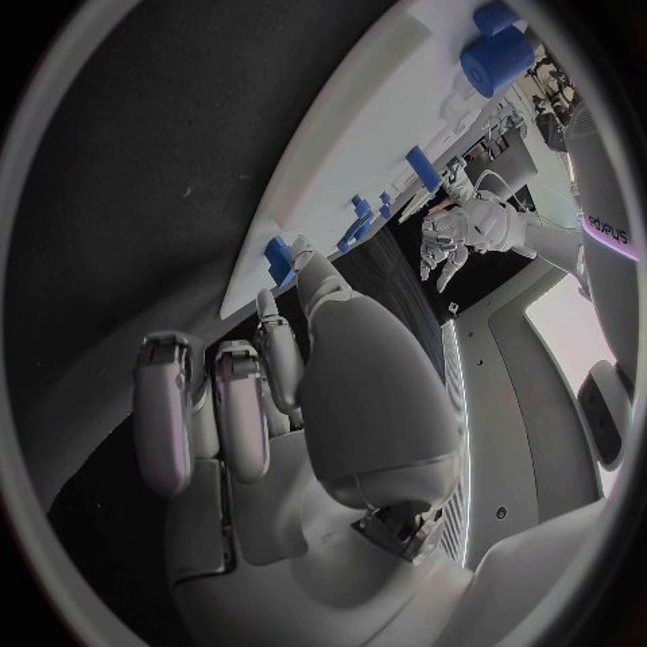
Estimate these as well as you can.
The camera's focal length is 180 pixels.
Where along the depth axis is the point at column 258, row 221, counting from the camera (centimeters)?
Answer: 10.1 cm.
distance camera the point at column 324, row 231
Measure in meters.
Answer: 0.194 m.
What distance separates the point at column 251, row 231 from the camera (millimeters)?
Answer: 105 mm.
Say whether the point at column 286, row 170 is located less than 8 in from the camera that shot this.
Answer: Yes.
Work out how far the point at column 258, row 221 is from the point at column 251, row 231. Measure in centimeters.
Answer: 0.8 cm.
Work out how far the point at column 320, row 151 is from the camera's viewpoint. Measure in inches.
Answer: 2.7 in.
